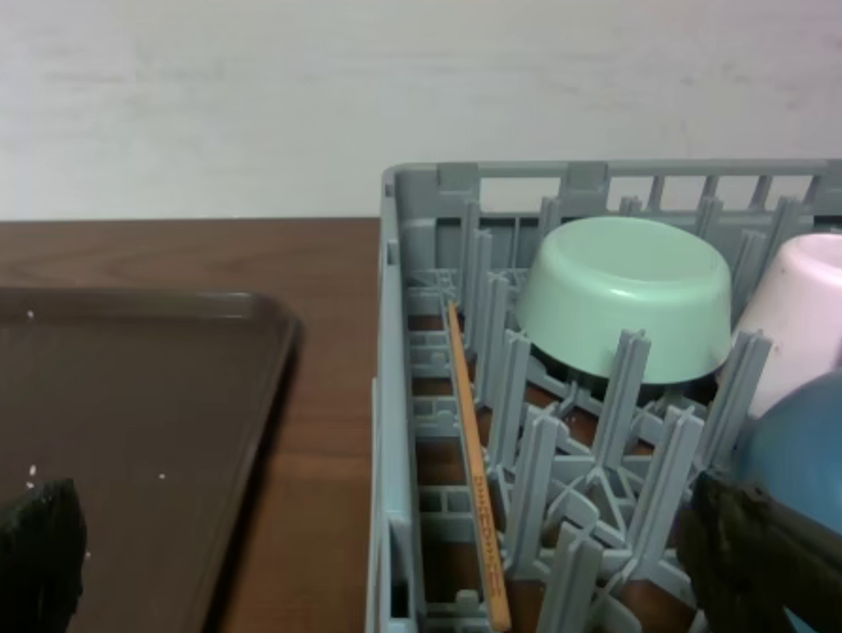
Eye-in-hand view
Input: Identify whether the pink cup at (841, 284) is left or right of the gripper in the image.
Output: Right.
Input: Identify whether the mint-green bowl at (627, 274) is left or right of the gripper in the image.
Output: Right.
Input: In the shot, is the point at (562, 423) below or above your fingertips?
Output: Above.
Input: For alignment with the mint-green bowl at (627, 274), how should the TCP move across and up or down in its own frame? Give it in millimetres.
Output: Right: 126 millimetres / down: 43 millimetres.
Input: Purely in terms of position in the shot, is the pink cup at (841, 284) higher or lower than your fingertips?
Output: Higher.
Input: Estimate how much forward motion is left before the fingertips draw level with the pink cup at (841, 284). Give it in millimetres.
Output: About 185 millimetres.
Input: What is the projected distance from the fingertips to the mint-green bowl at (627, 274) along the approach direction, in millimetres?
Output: About 213 millimetres.
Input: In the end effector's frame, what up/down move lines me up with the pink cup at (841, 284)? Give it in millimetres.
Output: Down: 36 millimetres.
